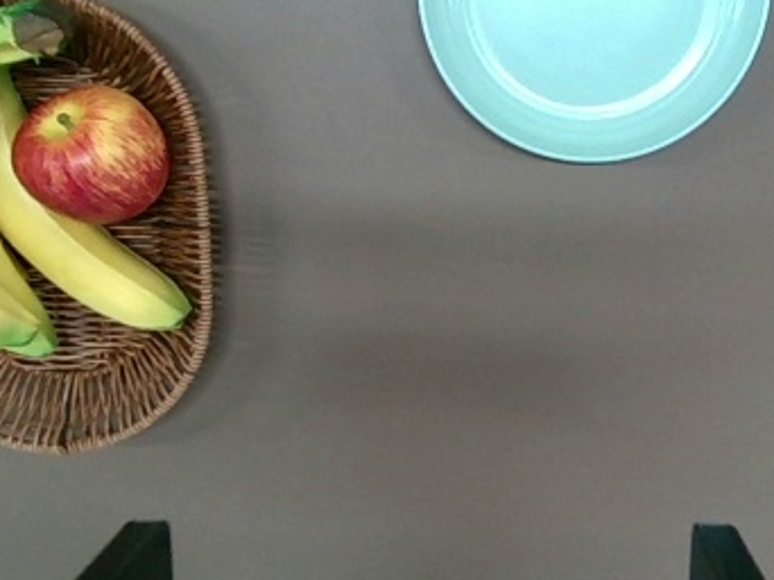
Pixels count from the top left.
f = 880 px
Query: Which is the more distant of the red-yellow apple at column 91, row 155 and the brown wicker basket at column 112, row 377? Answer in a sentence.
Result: In this photo, of the red-yellow apple at column 91, row 155 and the brown wicker basket at column 112, row 377, the more distant one is the brown wicker basket.
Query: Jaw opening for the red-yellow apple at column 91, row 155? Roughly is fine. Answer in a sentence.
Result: A grasp on the red-yellow apple at column 91, row 155 requires a jaw opening of about 78 millimeters.
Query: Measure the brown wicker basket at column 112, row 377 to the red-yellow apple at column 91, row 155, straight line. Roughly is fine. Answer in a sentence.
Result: The 3D distance between the brown wicker basket at column 112, row 377 and the red-yellow apple at column 91, row 155 comes to 160 millimeters.
